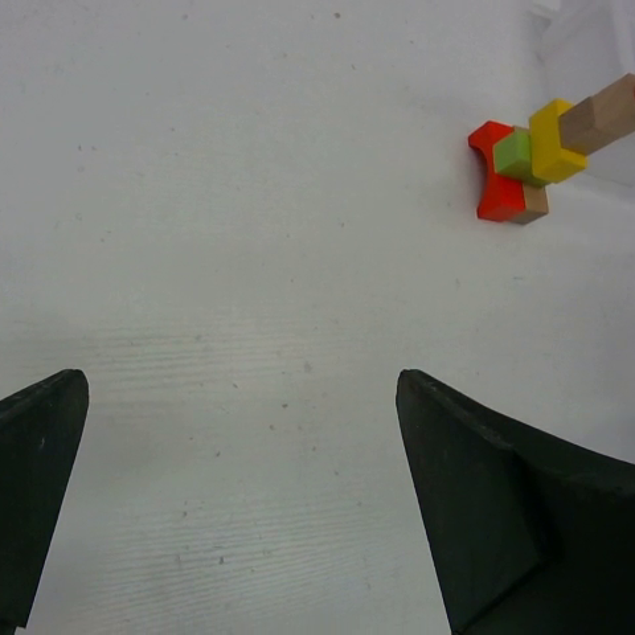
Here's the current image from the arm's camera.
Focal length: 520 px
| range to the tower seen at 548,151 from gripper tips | 34.3 centimeters |
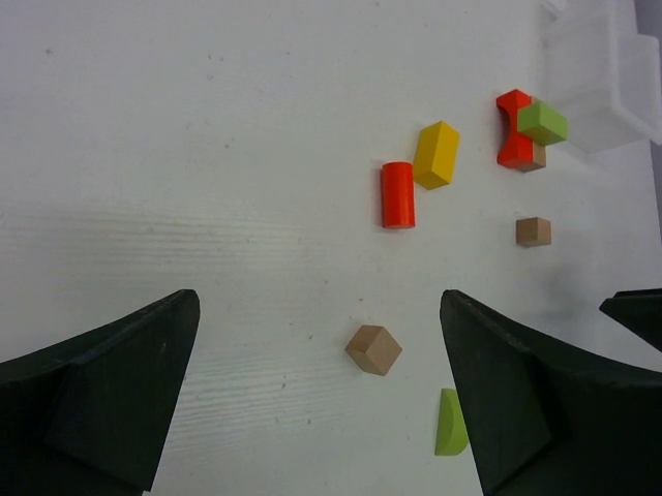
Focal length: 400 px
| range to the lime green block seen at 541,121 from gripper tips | 36.0 centimeters |
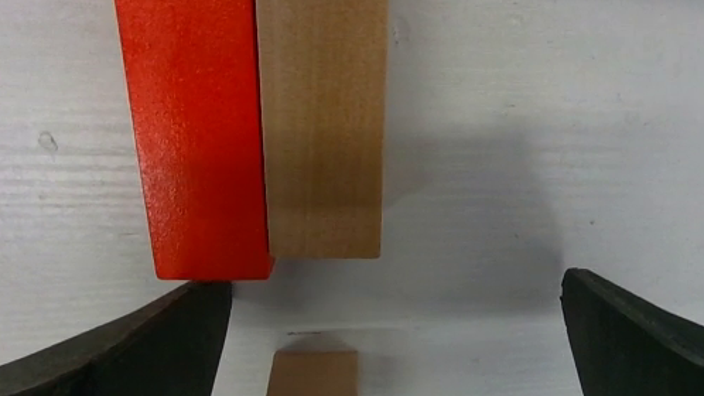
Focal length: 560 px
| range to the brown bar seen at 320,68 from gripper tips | 6.3 centimeters |
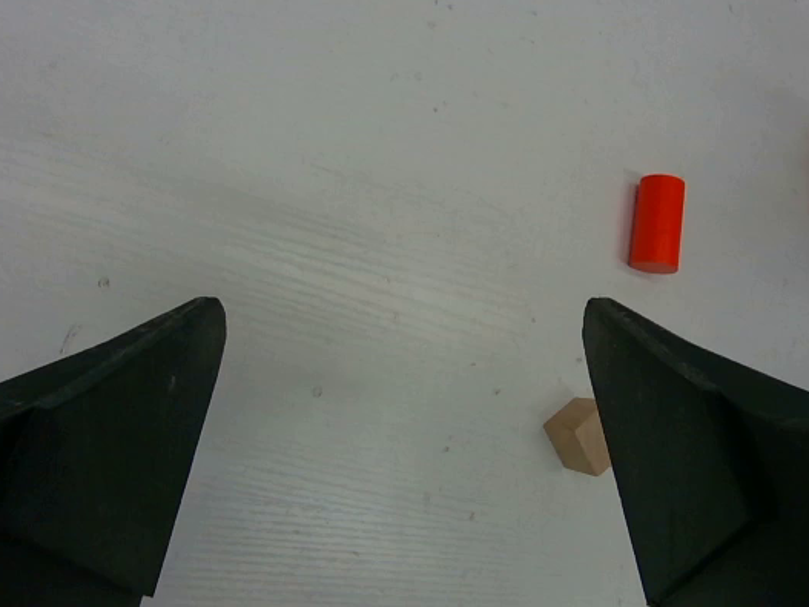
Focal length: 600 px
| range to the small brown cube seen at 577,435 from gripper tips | 14.9 centimeters |
